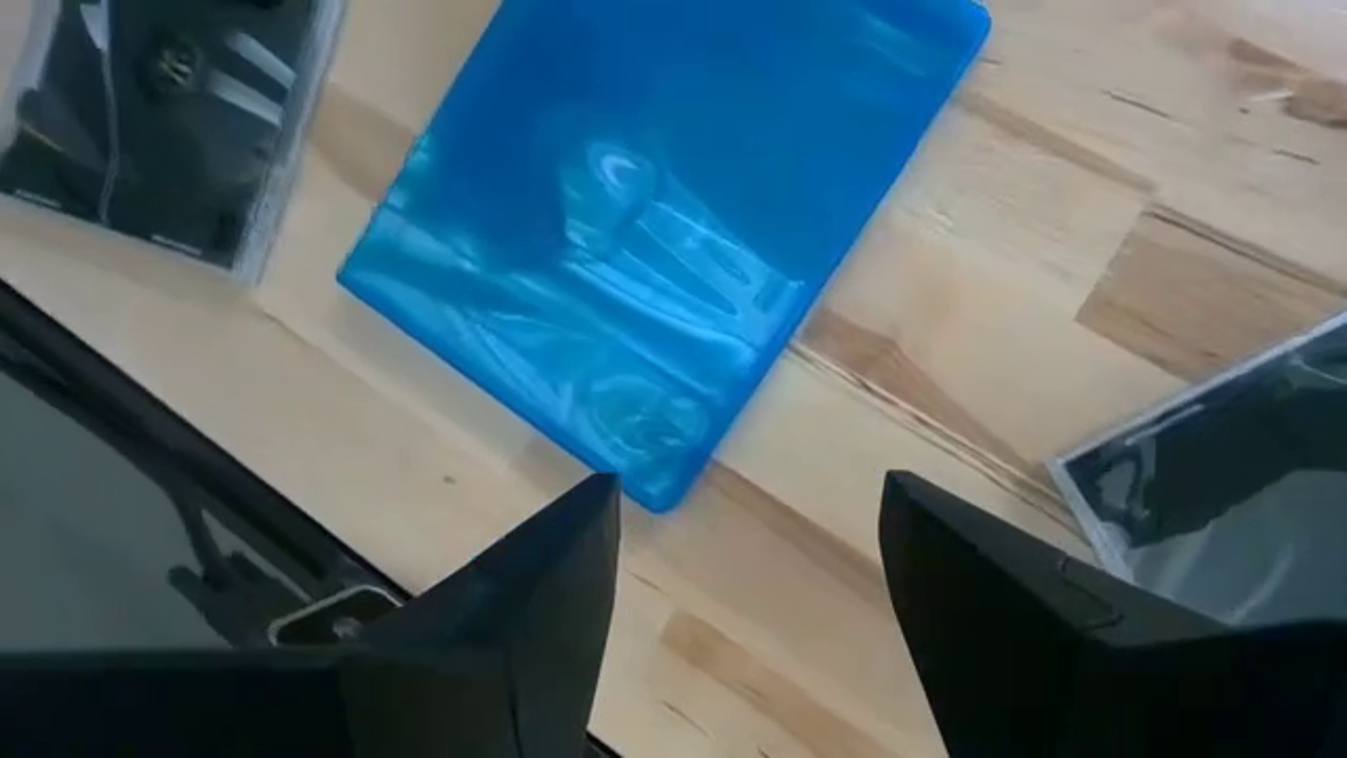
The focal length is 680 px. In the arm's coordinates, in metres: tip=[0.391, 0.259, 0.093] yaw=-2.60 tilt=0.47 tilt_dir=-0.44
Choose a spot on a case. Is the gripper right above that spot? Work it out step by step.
Case: at (661, 150)
Going straight down, the gripper lands at: (809, 454)
Offset right in the image: about -0.045 m
Offset up in the image: about 0.094 m
Image right, in the arm's axes = (cos(yaw), sin(yaw)) = (cos(-2.60), sin(-2.60)) = (-0.857, -0.516)
Image up, in the arm's axes = (-sin(yaw), cos(yaw)) = (0.516, -0.857)
Move = offset right * image right + offset up * image up = -0.045 * (-0.857, -0.516) + 0.094 * (0.516, -0.857) = (0.087, -0.057) m
Goal = tip + move = (0.391, 0.259) + (0.087, -0.057) = (0.478, 0.202) m
Length of the move = sqrt(0.087^2 + (-0.057)^2) = 0.104 m
Lined up (within 0.02 m)? 0.104 >= 0.02, so no
